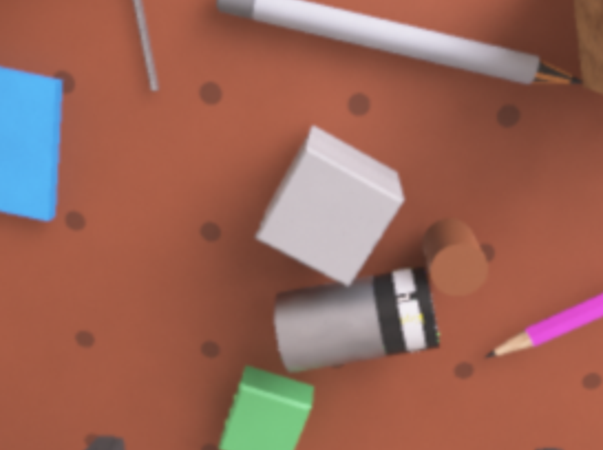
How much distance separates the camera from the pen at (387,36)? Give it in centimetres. 21 centimetres
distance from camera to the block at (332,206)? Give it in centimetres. 21 centimetres
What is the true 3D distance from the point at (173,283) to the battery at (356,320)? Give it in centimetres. 8 centimetres
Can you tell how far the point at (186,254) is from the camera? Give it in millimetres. 259 millimetres
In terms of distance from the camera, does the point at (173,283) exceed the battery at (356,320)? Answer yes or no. Yes
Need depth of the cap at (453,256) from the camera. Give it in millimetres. 220 millimetres
